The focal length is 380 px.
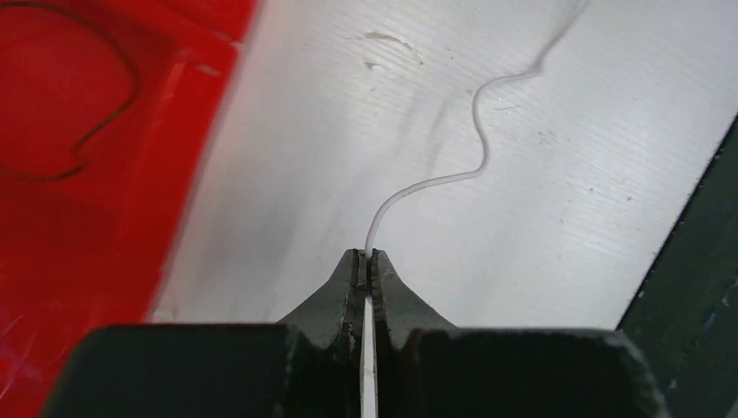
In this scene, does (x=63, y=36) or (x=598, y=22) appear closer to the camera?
(x=63, y=36)

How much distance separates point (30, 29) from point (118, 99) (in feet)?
0.162

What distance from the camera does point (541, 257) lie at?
252 mm

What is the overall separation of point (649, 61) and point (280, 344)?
28.7 cm

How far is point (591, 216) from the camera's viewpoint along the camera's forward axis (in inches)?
9.81

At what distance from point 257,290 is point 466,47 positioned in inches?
7.56

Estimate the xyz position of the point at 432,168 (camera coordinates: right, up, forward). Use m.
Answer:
(0.036, 0.028, 0.230)

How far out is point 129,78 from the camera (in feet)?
0.644

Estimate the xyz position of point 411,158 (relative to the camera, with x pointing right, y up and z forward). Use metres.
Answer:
(0.023, 0.034, 0.227)

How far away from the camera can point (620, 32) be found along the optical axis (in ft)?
0.733

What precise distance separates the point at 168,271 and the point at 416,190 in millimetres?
158

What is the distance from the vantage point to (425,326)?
3.01 inches

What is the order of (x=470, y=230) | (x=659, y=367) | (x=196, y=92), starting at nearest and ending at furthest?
1. (x=196, y=92)
2. (x=470, y=230)
3. (x=659, y=367)

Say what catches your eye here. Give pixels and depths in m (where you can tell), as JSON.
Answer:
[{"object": "red tray", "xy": [87, 218], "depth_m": 0.207}, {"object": "white cable", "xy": [485, 150]}, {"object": "thin dark wire", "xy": [104, 122]}]

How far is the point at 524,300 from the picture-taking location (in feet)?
0.848

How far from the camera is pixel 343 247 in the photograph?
0.236 m

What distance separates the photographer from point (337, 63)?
21.1cm

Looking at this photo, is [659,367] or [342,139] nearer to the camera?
[342,139]
